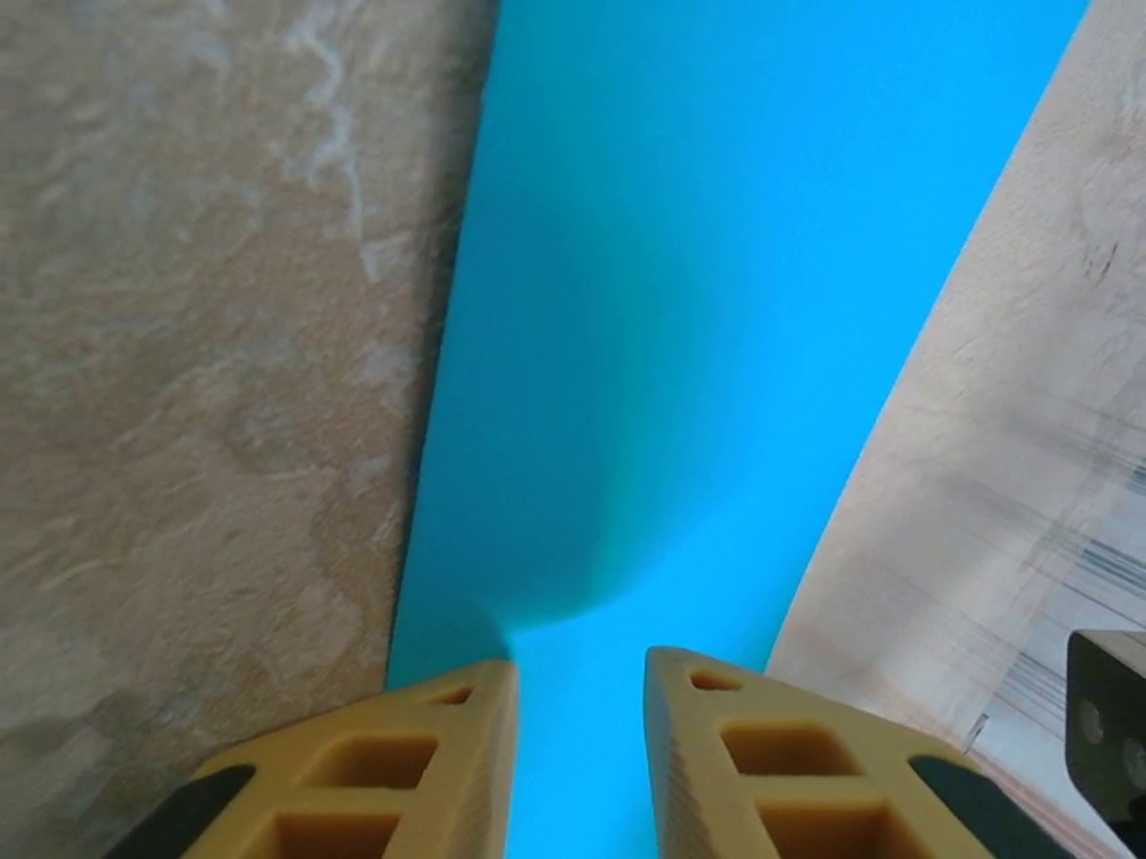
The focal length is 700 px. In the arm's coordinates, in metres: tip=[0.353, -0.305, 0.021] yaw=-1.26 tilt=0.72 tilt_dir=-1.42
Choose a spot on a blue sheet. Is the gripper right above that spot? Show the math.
Blue sheet: pixel (726, 195)
Going straight down, the gripper lands at: (550, 659)
Offset right in the picture: about 0.024 m
Offset up in the picture: about 0.059 m
Picture right, in the arm's axes = (cos(yaw), sin(yaw)) = (cos(-1.26), sin(-1.26)) = (0.306, -0.952)
Picture up, in the arm's axes = (-sin(yaw), cos(yaw)) = (0.952, 0.306)
Move = offset right * picture right + offset up * picture up = 0.024 * (0.306, -0.952) + 0.059 * (0.952, 0.306) = (0.064, -0.005) m
Goal = tip + move = (0.353, -0.305) + (0.064, -0.005) = (0.417, -0.310) m
Length of the move = sqrt(0.064^2 + (-0.005)^2) = 0.064 m
Lined up (within 0.02 m)? 0.064 >= 0.02, so no
